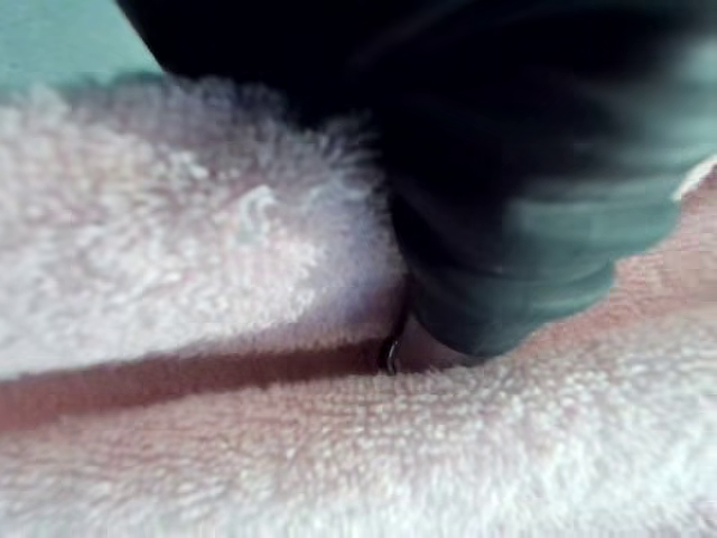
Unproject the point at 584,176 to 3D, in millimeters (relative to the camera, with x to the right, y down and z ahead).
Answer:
(41, -19, 64)

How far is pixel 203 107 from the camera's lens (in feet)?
0.258

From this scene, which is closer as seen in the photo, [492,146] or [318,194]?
[492,146]

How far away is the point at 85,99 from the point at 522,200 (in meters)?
0.097

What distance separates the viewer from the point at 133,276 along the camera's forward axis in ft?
0.288

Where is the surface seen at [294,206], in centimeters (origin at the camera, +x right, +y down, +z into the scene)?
(-2.0, -2.0, 9.2)

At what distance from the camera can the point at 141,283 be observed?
0.292 feet

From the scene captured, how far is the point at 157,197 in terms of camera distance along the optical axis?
0.083 m

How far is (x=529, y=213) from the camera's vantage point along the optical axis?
7.0 cm

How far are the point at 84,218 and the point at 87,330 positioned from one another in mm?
32

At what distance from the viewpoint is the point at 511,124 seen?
6.0cm

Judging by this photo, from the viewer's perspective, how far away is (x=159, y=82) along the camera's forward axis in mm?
76

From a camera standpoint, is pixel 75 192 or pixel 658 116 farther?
pixel 75 192

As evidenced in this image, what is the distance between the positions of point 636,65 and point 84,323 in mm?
130

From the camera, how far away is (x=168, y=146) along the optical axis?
0.264ft

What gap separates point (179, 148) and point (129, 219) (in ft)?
0.071
